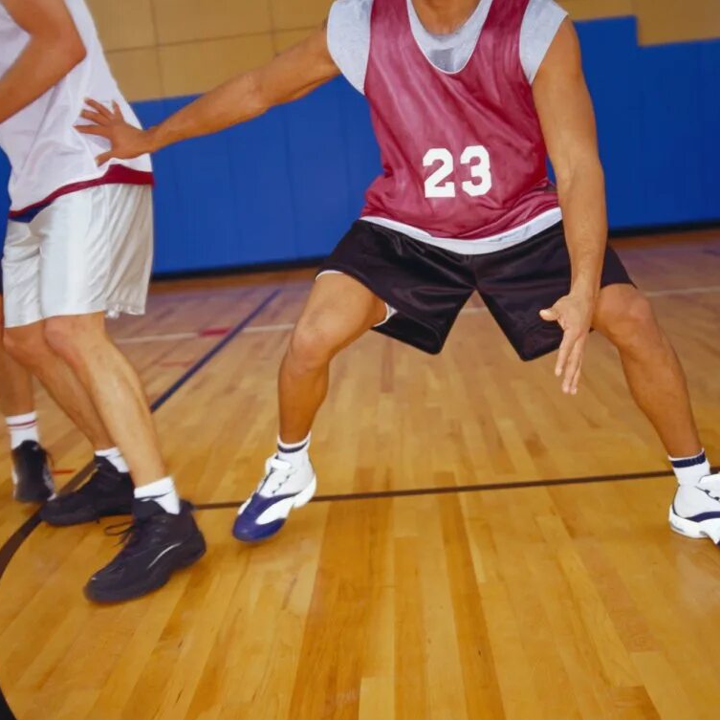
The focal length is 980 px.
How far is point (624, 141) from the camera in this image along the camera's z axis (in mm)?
9003

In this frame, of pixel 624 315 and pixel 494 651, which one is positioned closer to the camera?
pixel 494 651

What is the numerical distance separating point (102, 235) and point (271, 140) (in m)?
6.93

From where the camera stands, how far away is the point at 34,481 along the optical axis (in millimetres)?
2999

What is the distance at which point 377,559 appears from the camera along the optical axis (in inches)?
92.1

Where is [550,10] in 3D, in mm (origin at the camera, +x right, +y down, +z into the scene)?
(433, -796, 2254)

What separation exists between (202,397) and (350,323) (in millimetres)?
2065

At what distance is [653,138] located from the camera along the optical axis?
29.5 feet

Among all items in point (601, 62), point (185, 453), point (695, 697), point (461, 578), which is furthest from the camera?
point (601, 62)

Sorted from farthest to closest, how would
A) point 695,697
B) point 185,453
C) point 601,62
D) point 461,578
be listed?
point 601,62, point 185,453, point 461,578, point 695,697

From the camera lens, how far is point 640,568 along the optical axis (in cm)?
218

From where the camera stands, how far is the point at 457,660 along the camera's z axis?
1.84m

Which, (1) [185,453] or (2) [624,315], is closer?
(2) [624,315]

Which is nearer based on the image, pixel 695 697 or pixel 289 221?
pixel 695 697

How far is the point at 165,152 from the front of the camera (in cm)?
905

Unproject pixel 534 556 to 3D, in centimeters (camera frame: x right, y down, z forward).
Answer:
(41, 46, 229)

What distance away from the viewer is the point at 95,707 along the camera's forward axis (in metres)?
1.78

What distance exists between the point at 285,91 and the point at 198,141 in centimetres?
682

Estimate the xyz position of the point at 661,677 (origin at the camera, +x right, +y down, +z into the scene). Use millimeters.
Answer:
(530, 559, 1716)

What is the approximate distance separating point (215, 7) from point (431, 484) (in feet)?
23.6

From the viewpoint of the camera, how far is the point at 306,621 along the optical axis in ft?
6.70

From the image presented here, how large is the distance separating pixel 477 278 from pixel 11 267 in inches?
49.8

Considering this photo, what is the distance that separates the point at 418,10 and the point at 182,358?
3.35 meters
